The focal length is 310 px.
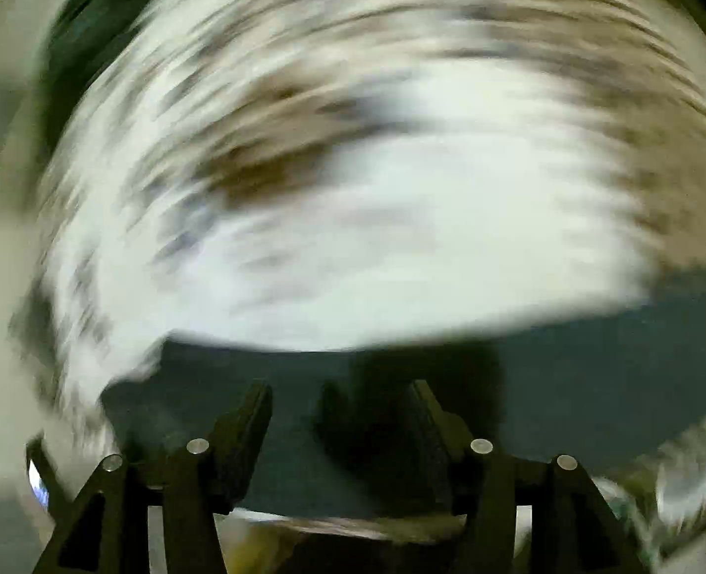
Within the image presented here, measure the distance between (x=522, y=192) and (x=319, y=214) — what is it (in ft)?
0.486

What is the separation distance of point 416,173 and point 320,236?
0.276 feet

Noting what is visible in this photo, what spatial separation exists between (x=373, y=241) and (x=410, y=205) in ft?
0.118

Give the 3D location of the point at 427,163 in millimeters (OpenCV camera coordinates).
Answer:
(52, -86, 196)

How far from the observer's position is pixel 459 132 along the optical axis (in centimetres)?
18.7

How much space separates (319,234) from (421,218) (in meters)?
0.076

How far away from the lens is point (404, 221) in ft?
0.666

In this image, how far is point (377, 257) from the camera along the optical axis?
210mm

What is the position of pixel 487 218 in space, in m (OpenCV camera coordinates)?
(0.089, -0.046, 0.185)

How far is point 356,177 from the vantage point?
214mm

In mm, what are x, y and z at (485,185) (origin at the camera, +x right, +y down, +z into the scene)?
(89, -69, 184)

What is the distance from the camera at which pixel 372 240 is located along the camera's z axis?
21.1cm

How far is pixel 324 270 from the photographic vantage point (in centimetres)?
22.4

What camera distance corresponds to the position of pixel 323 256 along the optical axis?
0.734 feet

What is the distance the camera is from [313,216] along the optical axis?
22.6 centimetres

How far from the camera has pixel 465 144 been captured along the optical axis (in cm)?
18.6
